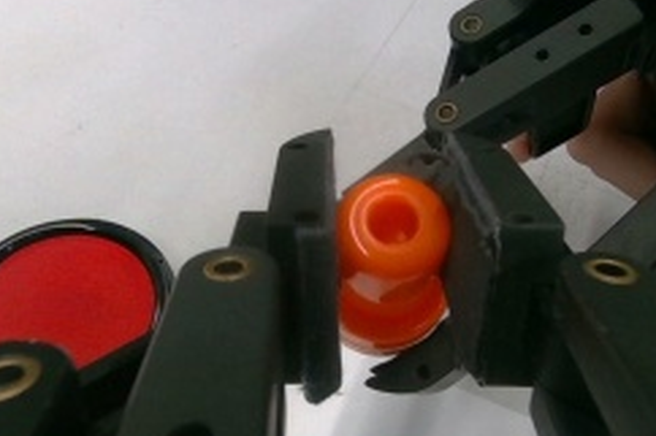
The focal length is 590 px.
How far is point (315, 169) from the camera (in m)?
0.093
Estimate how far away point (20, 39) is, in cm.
25.9
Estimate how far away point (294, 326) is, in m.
0.083
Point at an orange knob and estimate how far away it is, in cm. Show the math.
Location: (391, 212)
Opposite edges: (393, 177), (393, 350)
Size in pixels = 350 - 177 = 173 px
True size ≈ 3.1 cm
Depth = focal length × true size / size in pixels = 590 × 3.1 / 173 = 10.6 cm
